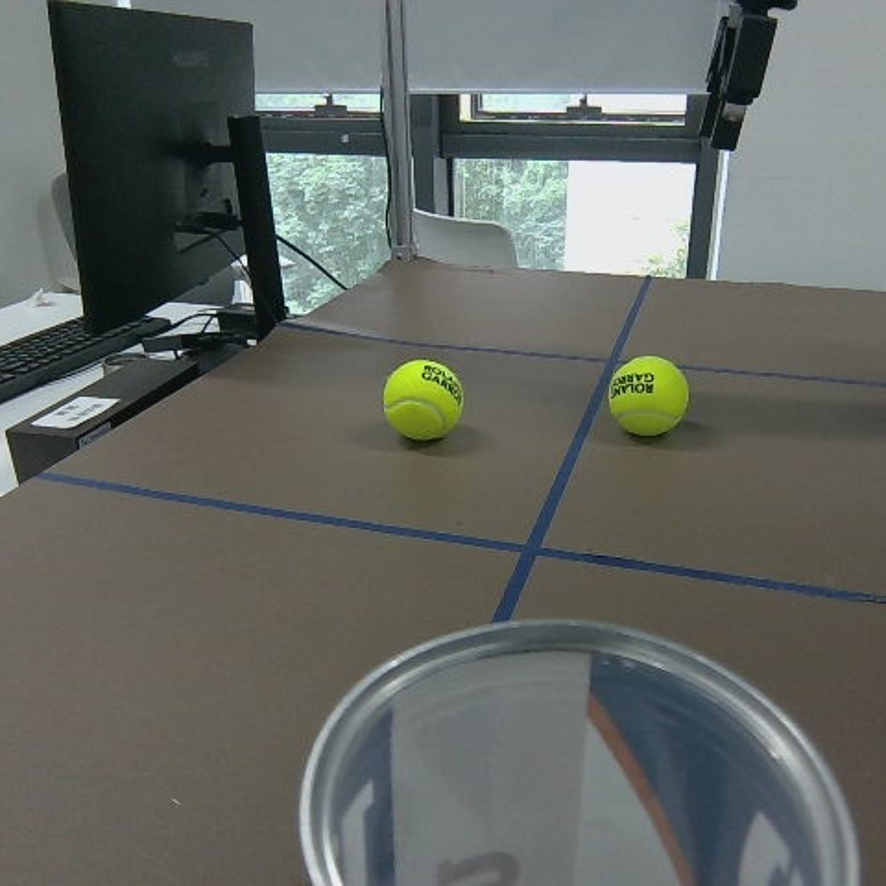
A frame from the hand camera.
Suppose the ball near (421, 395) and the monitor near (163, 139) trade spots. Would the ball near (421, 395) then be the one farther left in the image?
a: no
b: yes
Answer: b
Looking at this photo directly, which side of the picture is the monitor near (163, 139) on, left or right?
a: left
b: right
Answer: a
